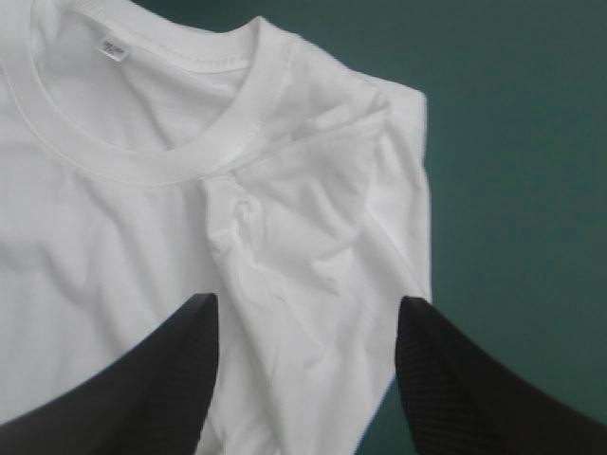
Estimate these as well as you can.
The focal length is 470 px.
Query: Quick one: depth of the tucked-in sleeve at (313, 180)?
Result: 289 mm
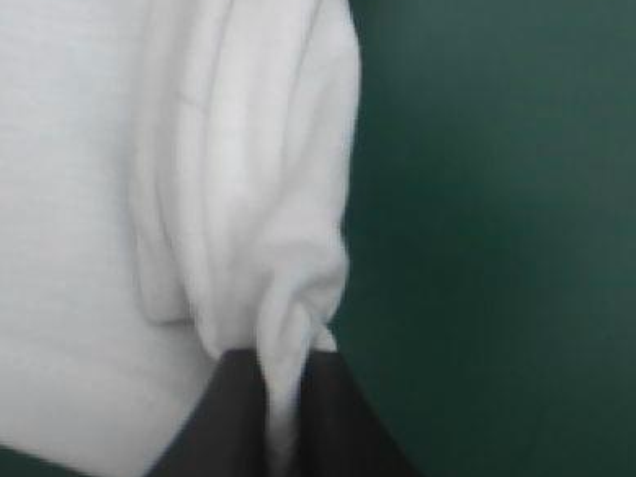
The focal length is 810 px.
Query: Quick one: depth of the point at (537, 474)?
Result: 231 mm
